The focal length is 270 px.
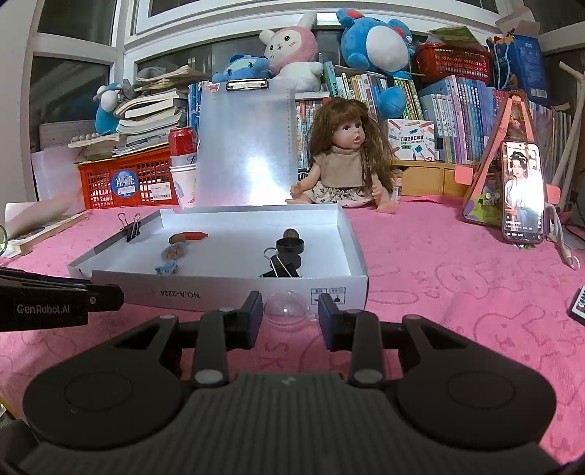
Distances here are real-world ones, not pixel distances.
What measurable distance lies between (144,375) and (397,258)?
304mm

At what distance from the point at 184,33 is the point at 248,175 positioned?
25.39 inches

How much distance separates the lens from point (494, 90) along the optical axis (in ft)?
1.65

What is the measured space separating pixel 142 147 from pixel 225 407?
697mm

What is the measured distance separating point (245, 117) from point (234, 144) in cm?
7.1

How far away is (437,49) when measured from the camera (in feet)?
1.69

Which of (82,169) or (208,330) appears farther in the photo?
(82,169)

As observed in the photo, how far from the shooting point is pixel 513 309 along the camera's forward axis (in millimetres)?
184

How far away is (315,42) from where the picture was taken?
2.011ft

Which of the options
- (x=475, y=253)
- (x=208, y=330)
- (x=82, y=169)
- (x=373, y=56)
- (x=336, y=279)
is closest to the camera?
(x=208, y=330)

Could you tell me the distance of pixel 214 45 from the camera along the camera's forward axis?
0.74m

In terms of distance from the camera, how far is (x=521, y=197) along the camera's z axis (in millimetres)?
310

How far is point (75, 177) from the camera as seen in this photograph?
0.63 meters

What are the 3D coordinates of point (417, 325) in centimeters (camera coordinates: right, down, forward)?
(4.3, 3.1, 8.0)

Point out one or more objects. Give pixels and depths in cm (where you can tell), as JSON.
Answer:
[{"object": "pink cloth", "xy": [438, 277], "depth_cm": 25.9}, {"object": "doll", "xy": [346, 162], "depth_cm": 52.7}, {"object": "clear dome", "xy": [287, 311]}]

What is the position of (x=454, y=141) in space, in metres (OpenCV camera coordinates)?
(0.408, -0.224, 0.556)

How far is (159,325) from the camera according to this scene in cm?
7.9

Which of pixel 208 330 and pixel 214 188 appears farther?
pixel 214 188
